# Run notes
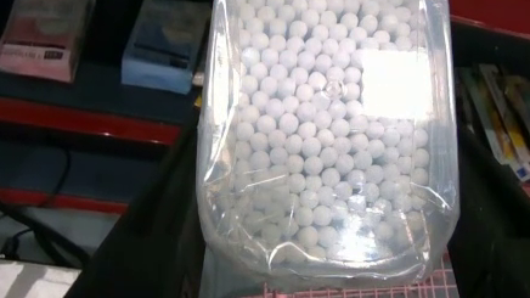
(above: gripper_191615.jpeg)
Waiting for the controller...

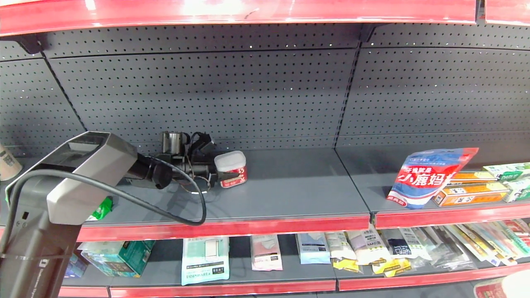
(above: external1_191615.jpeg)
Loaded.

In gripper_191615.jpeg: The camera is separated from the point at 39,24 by six hundred ninety-one millimetres.
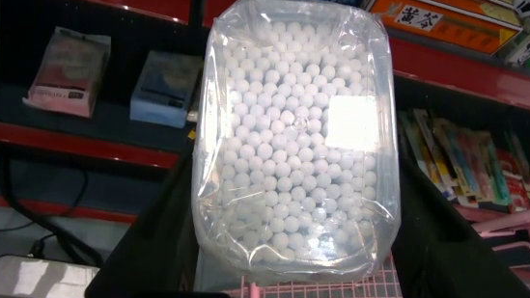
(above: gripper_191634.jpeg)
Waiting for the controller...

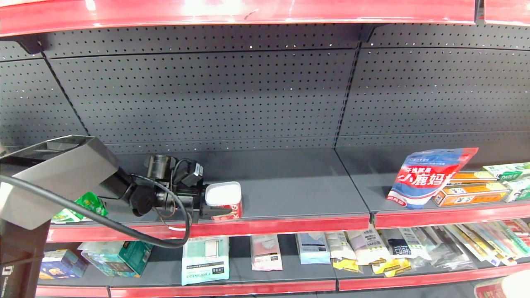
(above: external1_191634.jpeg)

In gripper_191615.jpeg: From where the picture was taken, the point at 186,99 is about seven hundred nineteen millimetres away.
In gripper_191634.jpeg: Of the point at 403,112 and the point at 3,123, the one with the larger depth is the point at 403,112.
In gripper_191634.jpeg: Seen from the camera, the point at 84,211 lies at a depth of nine hundred fifty-one millimetres.
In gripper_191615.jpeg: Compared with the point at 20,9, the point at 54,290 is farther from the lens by one hundred seven millimetres.
